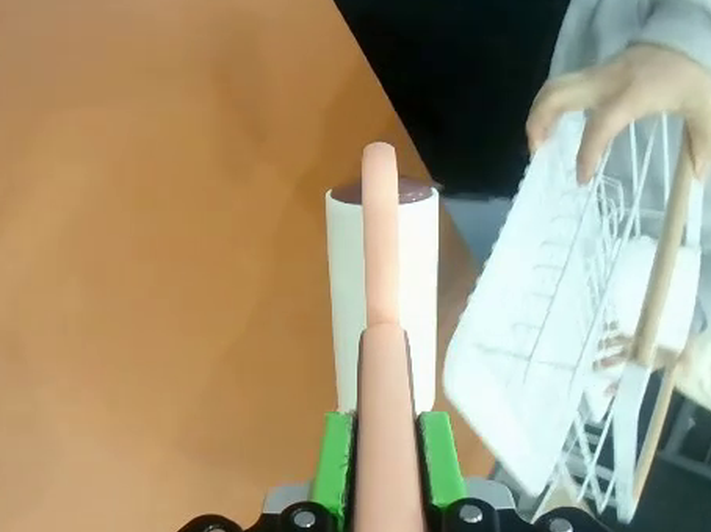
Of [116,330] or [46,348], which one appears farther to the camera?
[116,330]

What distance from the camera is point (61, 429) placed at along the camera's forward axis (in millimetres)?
389

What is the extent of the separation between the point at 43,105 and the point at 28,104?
1.1 cm

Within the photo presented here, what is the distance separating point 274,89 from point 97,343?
25.3 cm

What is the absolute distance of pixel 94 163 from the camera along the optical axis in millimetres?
367

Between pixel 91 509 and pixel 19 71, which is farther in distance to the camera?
pixel 91 509

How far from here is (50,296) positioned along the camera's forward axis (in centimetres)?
36.5

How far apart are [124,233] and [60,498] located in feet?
0.737

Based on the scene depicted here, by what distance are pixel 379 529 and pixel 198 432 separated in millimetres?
430

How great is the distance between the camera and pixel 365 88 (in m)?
0.547

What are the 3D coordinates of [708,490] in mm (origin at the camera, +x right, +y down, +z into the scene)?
(3017, 1899, 3924)

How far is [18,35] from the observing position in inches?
11.78

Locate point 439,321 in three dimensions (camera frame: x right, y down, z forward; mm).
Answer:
(113, 75, 761)

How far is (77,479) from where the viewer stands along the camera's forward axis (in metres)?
0.407

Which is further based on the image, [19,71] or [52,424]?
[52,424]

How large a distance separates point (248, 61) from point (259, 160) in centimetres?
8.5

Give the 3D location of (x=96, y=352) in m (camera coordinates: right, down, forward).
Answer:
(-0.199, 0.064, 0.402)

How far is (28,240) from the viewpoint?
0.343m

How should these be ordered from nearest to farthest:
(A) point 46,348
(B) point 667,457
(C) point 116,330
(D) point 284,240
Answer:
(A) point 46,348, (C) point 116,330, (D) point 284,240, (B) point 667,457

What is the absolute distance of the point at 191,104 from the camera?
413 millimetres

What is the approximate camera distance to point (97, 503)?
1.393ft

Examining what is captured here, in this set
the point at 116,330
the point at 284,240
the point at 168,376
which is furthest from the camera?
the point at 284,240
